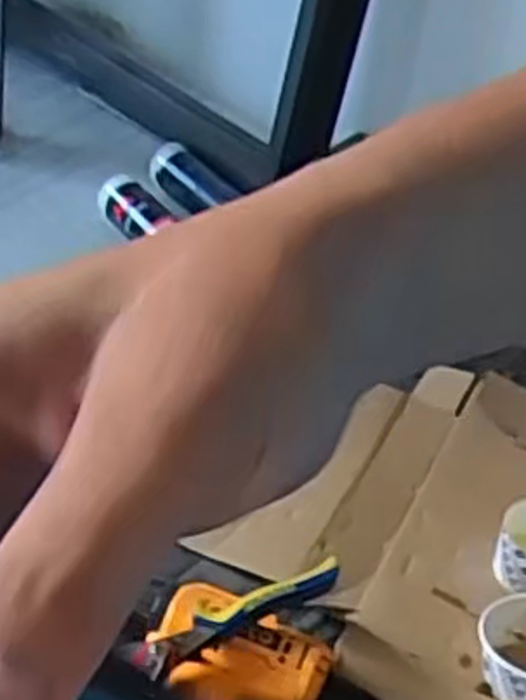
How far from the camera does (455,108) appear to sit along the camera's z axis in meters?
0.237

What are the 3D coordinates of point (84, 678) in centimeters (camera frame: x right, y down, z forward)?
(-2.8, 5.1, 15.5)

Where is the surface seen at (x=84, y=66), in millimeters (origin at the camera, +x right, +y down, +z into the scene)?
(-210, -324, 1237)

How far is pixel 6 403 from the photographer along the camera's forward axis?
172 mm

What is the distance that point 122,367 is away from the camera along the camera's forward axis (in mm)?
162

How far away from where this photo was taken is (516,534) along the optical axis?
78.6 cm

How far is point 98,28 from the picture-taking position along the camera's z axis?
1.292 metres

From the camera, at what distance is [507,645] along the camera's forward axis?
0.768m

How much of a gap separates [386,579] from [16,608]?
67.2 centimetres

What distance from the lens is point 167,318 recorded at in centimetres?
16.6

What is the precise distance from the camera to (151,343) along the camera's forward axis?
16.3 cm

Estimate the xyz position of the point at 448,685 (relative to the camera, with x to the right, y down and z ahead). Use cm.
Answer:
(13.2, 23.9, 73.6)

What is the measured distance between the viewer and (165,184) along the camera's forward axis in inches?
43.10
